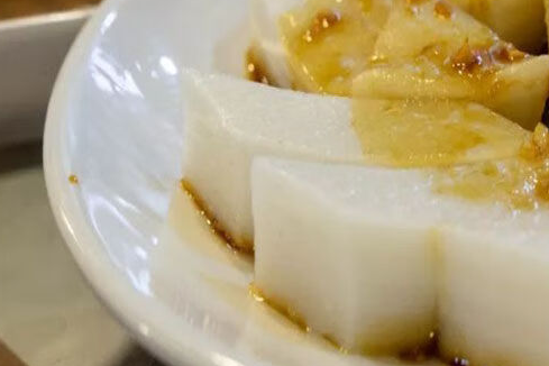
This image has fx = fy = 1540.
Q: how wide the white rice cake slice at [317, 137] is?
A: about 3.0 centimeters
